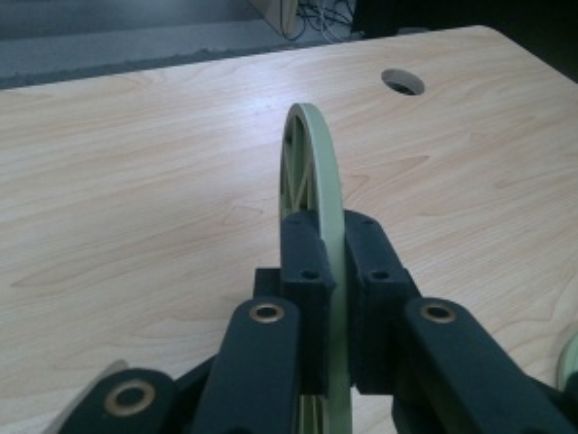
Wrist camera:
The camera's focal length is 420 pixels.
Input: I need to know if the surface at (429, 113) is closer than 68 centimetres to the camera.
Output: yep
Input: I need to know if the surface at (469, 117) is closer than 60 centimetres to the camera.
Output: yep
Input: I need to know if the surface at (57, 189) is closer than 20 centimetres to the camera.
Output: nope
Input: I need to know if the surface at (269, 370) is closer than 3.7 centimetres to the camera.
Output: nope
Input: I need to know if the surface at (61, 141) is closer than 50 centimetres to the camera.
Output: yep
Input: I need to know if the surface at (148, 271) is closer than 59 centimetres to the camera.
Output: yep
